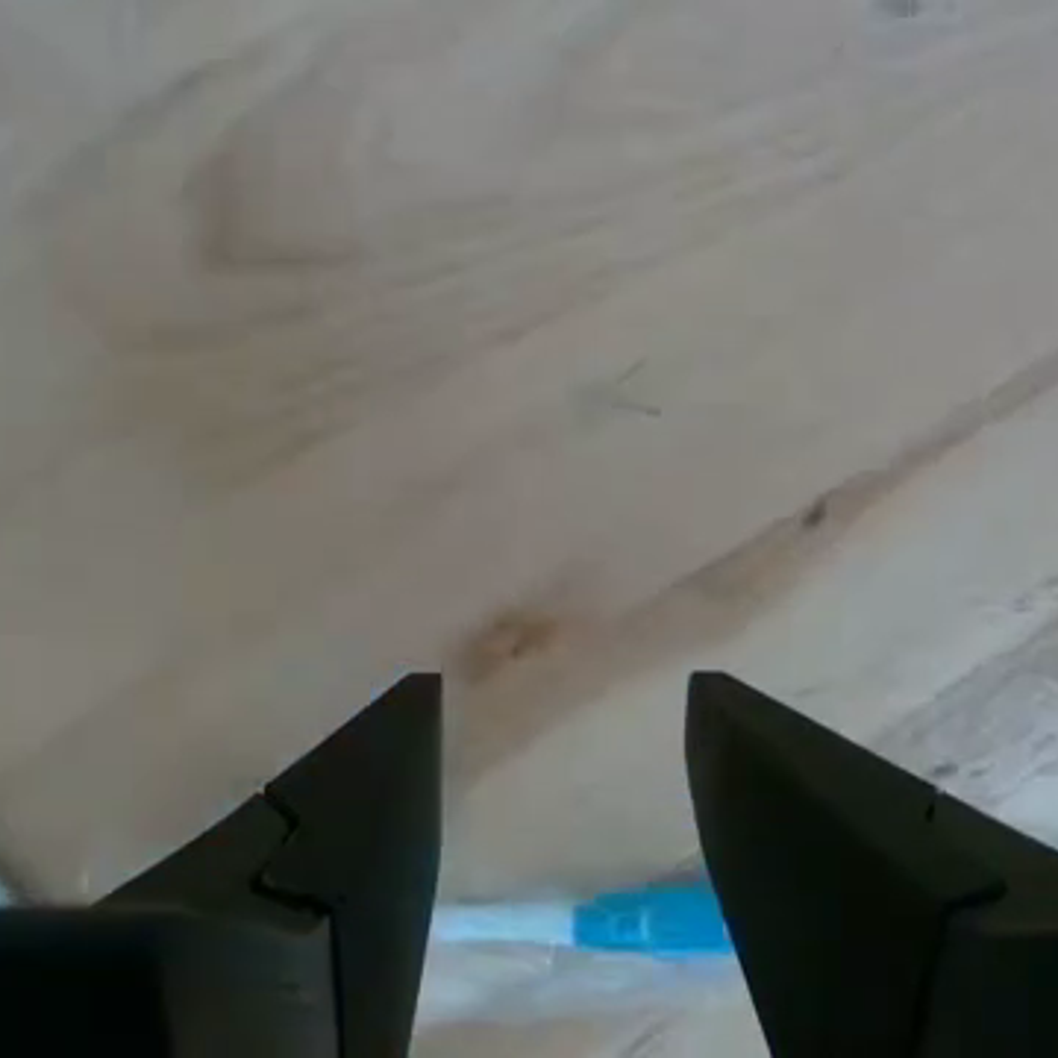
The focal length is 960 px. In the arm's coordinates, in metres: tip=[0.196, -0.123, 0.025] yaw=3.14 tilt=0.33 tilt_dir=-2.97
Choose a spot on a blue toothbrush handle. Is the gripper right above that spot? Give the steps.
Blue toothbrush handle: at (639, 924)
Where the gripper would land: (456, 594)
Offset right in the image ≈ 0.030 m
Offset up in the image ≈ -0.063 m
Image right, in the arm's axes = (cos(yaw), sin(yaw)) = (cos(3.14), sin(3.14)) = (-1.000, 0.002)
Image up, in the arm's axes = (-sin(yaw), cos(yaw)) = (-0.002, -1.000)
Move = offset right × image right + offset up × image up = 0.030 × (-1.000, 0.002) + (-0.063) × (-0.002, -1.000) = (-0.030, 0.063) m
Goal = tip + move = (0.196, -0.123) + (-0.030, 0.063) = (0.166, -0.060) m
Length of the move = √((-0.030)² + 0.063²) = 0.070 m
Lined up (within 0.02 m)? 0.070 ≥ 0.02, so no
